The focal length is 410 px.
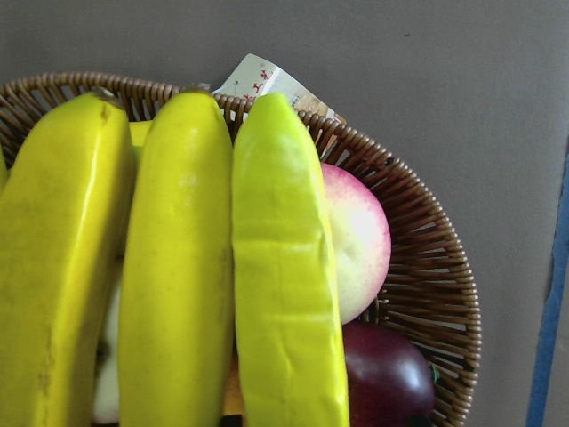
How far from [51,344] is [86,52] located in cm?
18.8

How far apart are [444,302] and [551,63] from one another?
16.0cm

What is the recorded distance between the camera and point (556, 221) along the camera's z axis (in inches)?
9.73

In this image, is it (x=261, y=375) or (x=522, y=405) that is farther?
(x=522, y=405)

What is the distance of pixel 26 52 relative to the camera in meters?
0.25

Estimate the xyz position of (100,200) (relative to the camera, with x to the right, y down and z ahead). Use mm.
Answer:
(-65, -4, 143)

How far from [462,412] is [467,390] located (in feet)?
0.04

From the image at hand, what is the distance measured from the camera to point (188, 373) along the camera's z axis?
0.13 metres

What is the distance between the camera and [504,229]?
24.7 cm

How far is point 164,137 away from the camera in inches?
5.83

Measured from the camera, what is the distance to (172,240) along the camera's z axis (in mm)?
139

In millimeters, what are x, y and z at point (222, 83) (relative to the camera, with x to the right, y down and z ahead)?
(-38, -78, 248)

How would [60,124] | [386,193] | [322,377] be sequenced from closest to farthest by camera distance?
[322,377] → [60,124] → [386,193]

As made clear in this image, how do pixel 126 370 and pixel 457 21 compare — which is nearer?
pixel 126 370

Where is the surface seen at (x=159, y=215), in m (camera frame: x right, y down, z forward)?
(-0.043, 0.001, 0.141)

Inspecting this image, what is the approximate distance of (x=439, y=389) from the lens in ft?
0.69

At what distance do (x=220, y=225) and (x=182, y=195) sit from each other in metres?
0.02

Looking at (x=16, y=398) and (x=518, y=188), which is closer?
(x=16, y=398)

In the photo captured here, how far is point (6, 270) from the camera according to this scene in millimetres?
135

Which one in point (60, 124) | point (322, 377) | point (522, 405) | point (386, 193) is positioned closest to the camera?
point (322, 377)

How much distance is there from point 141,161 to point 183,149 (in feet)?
0.06

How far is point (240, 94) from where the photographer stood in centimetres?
23.9

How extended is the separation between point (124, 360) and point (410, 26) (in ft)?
0.77
